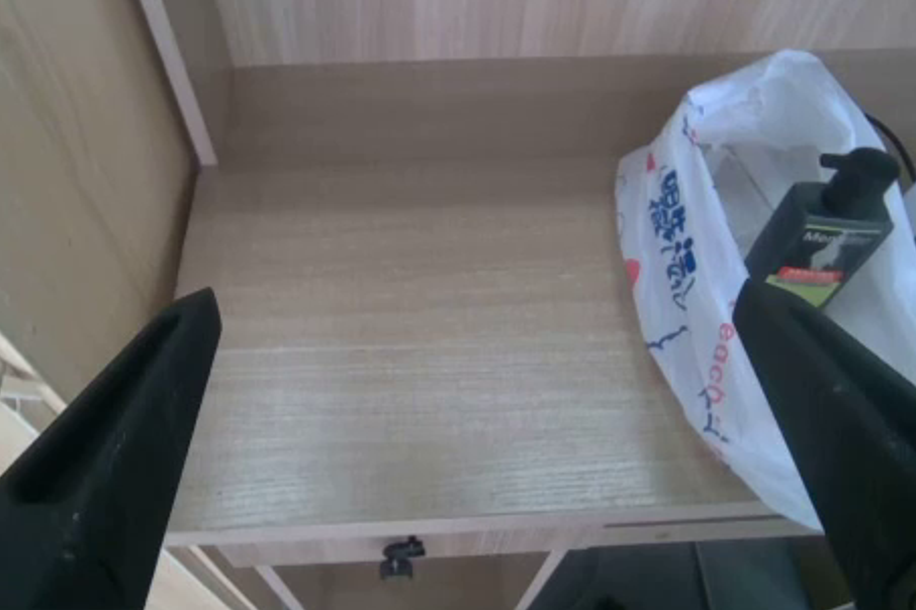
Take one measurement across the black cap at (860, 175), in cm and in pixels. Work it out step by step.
True size ≈ 4.4 cm
Edge pixels: (860, 148), (860, 217)
Apparent size = 217 − 148 = 69 px
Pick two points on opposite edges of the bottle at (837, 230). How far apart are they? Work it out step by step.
True size ≈ 7.2 cm
Edge pixels: (789, 190), (868, 256)
Apparent size = √((868 − 789)² + (256 − 190)²) = 103 px
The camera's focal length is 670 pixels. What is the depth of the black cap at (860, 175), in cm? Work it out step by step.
Distance = focal length × true size / apparent size = 670 × 4.4 / 69 = 42.7 cm
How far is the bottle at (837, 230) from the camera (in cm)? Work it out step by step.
Distance = focal length × true size / apparent size = 670 × 7.2 / 103 = 46.8 cm
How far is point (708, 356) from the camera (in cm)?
40.8
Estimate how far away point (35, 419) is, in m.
0.385
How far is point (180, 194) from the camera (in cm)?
57.2
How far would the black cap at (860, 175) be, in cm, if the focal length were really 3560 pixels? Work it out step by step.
Distance = focal length × true size / apparent size = 3560 × 4.4 / 69 = 227.0 cm
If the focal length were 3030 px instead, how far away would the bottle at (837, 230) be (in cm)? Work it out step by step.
Distance = focal length × true size / apparent size = 3030 × 7.2 / 103 = 211.8 cm
